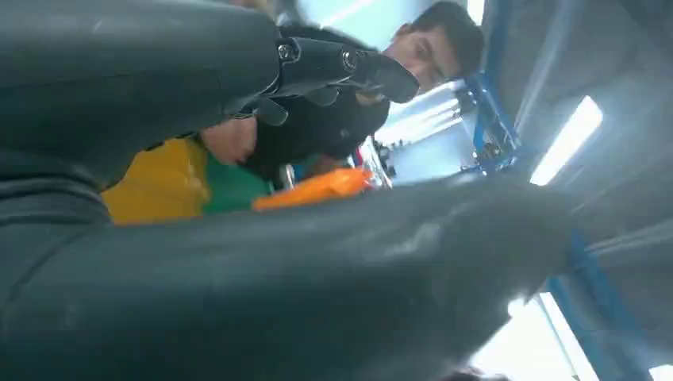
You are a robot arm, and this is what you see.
The picture puts pixel (177, 201) at a depth of 560 mm.
